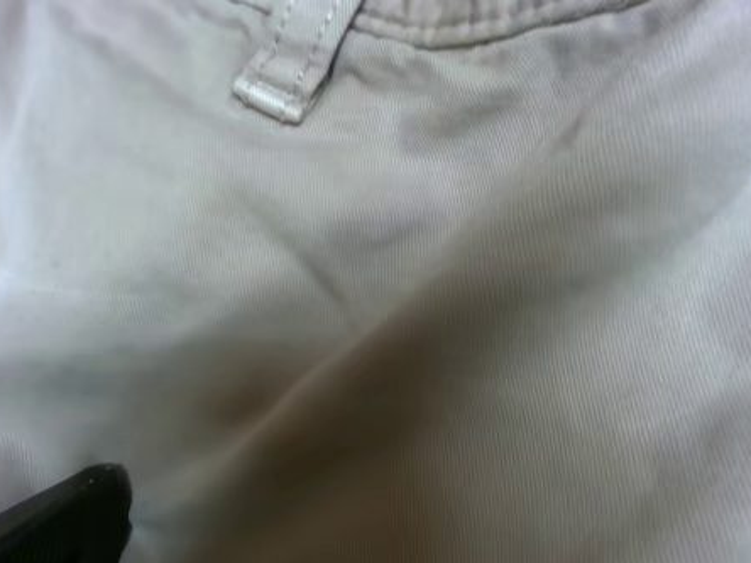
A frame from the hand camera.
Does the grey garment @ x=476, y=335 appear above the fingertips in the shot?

yes

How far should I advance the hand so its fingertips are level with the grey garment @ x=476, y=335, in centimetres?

1.5 cm

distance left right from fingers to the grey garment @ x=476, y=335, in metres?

right by 0.016 m

